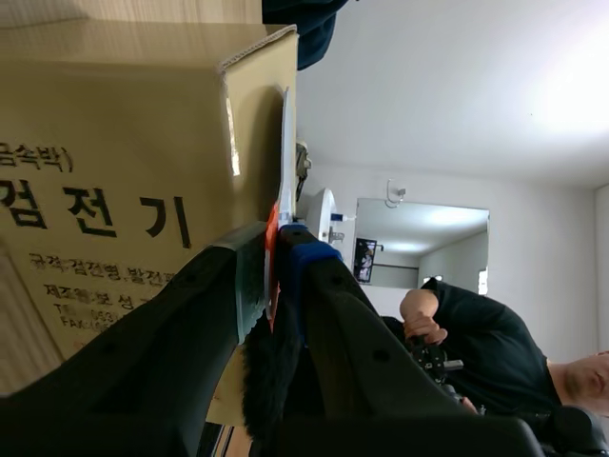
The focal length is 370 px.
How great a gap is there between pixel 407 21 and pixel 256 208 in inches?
53.26

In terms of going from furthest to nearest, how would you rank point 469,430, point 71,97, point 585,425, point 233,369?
point 585,425 > point 233,369 > point 71,97 > point 469,430

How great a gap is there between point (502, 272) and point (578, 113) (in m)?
1.04

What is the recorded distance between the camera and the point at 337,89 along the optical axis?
5.631 feet

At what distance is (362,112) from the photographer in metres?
1.87

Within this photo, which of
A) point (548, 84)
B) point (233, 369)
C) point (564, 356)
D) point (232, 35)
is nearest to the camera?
point (232, 35)

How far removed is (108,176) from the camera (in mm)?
120

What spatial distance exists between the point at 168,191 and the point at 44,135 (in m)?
0.04

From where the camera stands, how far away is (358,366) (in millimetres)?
63

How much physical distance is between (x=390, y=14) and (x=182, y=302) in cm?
139.8

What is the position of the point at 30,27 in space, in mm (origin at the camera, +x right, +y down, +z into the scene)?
(-119, -85, 156)

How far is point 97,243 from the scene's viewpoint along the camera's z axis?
13.8cm

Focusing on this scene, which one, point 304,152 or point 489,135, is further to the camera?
point 304,152

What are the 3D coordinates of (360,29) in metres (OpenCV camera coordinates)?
(0.178, -0.705, 1.325)

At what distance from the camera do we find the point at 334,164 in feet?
8.36

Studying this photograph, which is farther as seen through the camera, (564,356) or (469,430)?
(564,356)

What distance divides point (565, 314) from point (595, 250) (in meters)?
0.42

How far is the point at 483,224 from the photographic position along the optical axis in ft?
7.88

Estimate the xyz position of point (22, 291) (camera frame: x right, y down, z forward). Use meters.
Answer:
(-0.129, 0.029, 0.164)

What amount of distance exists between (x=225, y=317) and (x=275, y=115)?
90mm

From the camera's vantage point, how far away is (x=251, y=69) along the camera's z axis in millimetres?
118

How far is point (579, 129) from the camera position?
5.474ft

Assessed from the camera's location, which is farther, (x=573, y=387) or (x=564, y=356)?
(x=564, y=356)
